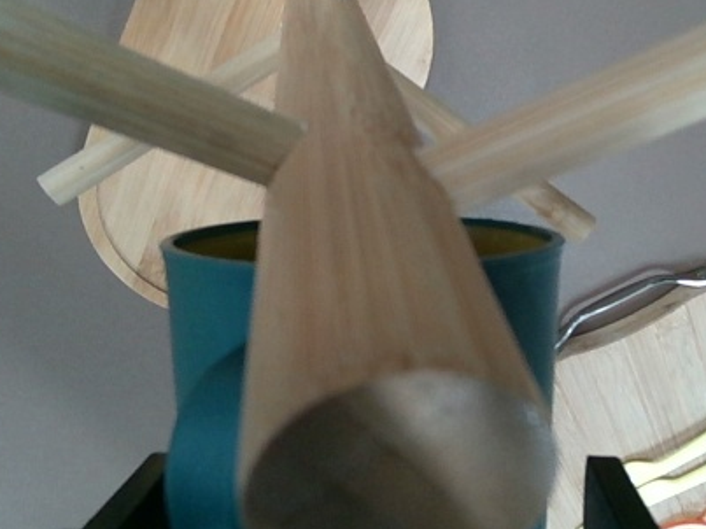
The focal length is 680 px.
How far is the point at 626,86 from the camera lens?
66mm

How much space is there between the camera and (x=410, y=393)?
45mm

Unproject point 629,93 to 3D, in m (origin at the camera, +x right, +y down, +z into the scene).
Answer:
(0.028, -0.017, 0.066)

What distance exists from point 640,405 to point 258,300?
0.419 meters

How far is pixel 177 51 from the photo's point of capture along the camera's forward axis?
30.4cm

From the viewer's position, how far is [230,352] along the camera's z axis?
0.100 meters

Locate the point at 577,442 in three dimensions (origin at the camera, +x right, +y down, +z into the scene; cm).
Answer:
(14.7, 11.6, 43.4)

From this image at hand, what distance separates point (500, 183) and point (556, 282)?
40 mm

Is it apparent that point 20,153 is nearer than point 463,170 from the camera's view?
No

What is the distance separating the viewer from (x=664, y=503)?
0.472 metres

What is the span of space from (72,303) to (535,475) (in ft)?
1.186

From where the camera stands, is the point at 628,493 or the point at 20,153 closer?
the point at 628,493

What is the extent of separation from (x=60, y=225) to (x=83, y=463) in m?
0.160

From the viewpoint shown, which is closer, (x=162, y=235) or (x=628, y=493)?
(x=628, y=493)

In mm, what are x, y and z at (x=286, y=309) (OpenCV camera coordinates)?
(-5, 4, 55)

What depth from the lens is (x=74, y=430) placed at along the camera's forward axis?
41.6 centimetres

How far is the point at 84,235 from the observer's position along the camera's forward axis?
1.166 ft

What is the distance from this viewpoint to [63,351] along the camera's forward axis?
38.8 centimetres

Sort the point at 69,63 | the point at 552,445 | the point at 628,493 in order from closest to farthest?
the point at 552,445, the point at 69,63, the point at 628,493

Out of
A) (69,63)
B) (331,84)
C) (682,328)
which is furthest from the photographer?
(682,328)

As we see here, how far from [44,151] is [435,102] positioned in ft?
0.710

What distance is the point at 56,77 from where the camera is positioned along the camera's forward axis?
0.241 feet

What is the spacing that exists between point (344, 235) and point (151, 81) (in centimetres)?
3.4
